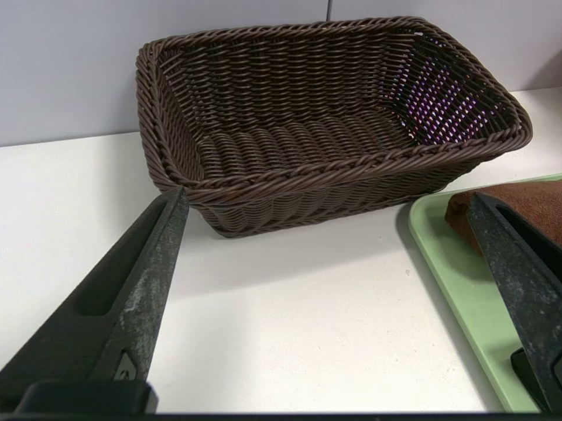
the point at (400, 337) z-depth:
0.277 metres
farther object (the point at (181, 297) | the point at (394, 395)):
the point at (181, 297)
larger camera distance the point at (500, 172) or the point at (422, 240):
the point at (500, 172)
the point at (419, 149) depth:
0.266 metres
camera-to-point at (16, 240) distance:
0.329 metres
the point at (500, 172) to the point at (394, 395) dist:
0.273 metres
